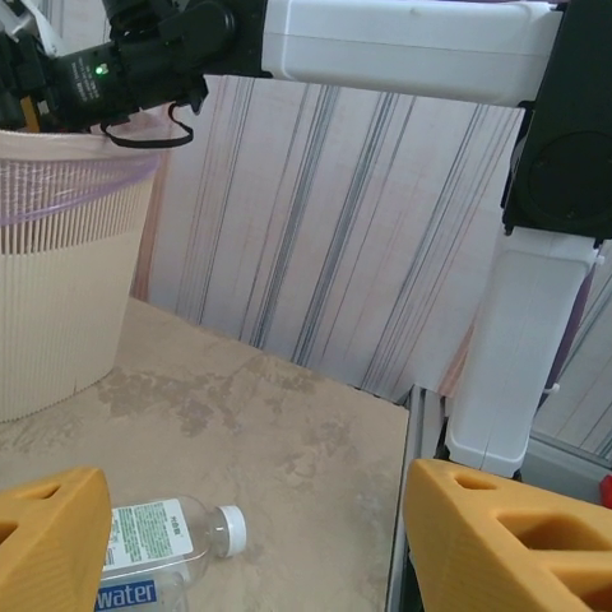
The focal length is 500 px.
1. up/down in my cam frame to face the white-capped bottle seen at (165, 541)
down
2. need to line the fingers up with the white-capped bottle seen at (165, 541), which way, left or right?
left
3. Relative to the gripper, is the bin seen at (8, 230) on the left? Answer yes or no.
yes
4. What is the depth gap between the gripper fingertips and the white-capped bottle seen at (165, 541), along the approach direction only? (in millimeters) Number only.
199
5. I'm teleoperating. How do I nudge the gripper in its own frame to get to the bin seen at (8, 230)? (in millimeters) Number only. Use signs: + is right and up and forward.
[-197, -50, 313]
